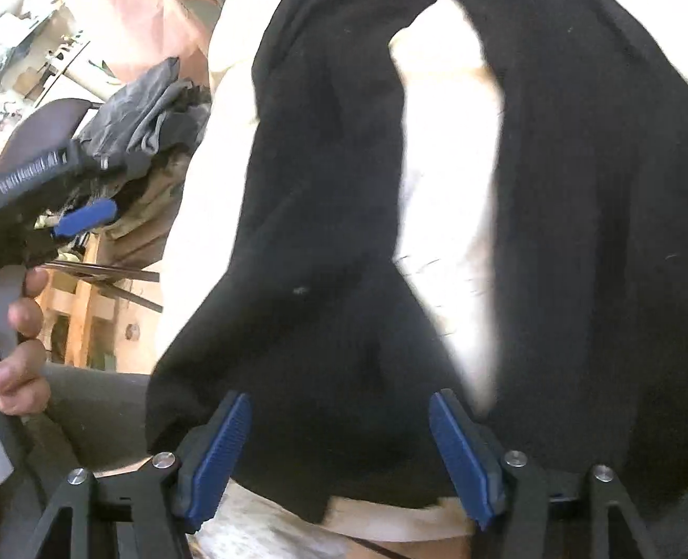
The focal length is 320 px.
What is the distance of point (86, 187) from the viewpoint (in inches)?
14.70

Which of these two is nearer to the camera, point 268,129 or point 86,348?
point 268,129

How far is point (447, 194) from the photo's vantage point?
0.218m

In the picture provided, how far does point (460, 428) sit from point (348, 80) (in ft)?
1.078

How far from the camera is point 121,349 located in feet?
4.093

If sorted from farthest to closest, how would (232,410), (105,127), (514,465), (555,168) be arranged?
1. (105,127)
2. (555,168)
3. (232,410)
4. (514,465)

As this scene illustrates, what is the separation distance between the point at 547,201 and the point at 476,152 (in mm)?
68

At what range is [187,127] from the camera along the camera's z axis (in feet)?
1.272

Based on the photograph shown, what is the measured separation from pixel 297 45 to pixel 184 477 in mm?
464

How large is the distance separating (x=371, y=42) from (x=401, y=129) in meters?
0.164

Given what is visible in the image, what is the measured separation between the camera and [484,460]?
73 mm

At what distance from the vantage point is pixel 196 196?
323 mm

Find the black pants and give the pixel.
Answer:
[327, 224]

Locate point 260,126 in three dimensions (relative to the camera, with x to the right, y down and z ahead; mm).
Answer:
(-86, -163, 307)

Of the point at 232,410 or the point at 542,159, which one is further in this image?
the point at 542,159

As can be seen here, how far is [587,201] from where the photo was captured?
0.171 metres

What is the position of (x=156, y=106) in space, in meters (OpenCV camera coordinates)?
(-0.283, -0.274, 0.384)

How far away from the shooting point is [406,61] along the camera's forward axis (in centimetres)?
28.4
